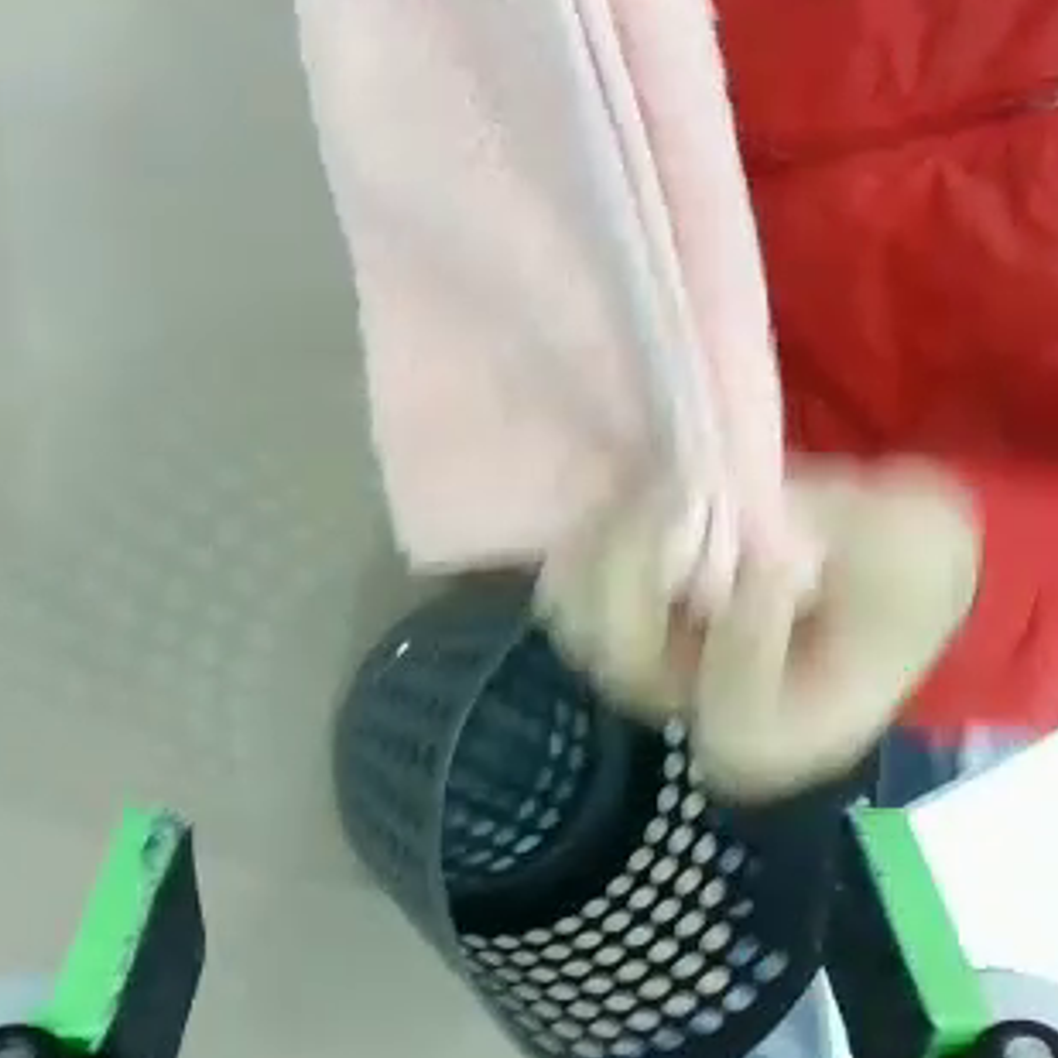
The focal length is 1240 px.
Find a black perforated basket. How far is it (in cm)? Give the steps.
Position in the image: (638, 919)
Edges: (343, 709), (796, 998)
Span in the image = √((796 − 343)² + (998 − 709)²) = 537 px
Physical span ≈ 27.2 cm
Distance = focal length × physical span ÷ span in the image = 1240 × 27.2 ÷ 537 = 62.8 cm
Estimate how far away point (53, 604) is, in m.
0.595
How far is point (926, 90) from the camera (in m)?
0.505
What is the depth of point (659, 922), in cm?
65.7
